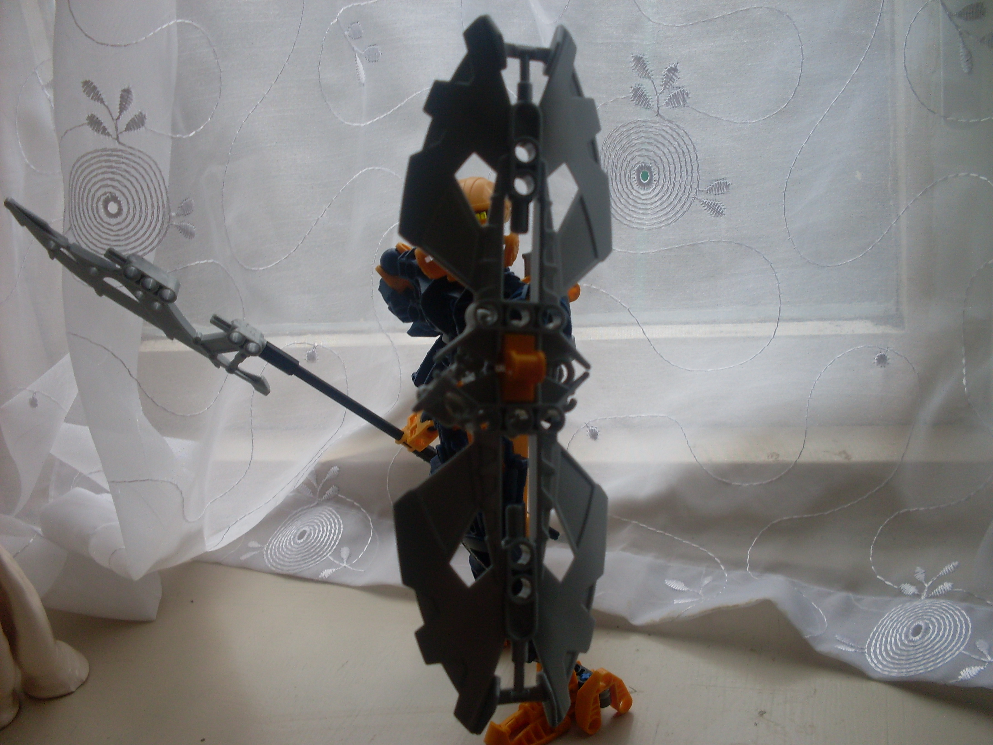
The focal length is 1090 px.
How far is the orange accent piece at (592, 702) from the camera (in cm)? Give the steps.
Opposite edges: (575, 720), (625, 686)
True size ≈ 2.6 cm
Size in the image = √((625 − 575)² + (720 − 686)²) = 60 px
Distance from the camera = focal length × true size ÷ size in the image = 1090 × 2.6 ÷ 60 = 47.2 cm
